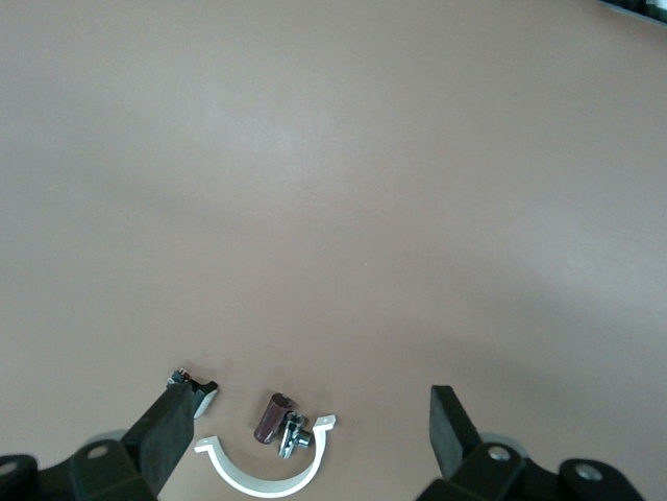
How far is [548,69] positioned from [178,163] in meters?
0.461

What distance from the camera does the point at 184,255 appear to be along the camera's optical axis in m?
0.539

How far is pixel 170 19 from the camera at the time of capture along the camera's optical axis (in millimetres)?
503

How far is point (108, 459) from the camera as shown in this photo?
0.101 meters

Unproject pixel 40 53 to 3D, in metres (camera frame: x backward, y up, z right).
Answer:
(-0.530, 0.265, -0.392)

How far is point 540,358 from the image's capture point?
49.7cm

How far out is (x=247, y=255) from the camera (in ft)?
1.733

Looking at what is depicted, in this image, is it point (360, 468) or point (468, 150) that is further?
point (360, 468)

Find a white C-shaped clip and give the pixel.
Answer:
[268, 487]

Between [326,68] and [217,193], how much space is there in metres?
0.207

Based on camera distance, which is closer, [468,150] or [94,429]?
[468,150]

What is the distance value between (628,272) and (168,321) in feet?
1.924

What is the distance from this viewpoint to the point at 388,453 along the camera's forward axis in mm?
537

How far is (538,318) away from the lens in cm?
49.1

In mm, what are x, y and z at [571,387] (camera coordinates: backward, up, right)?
(-496, -164, 291)

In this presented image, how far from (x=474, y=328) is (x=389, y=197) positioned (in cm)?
19.4

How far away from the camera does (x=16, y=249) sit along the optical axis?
1.873ft
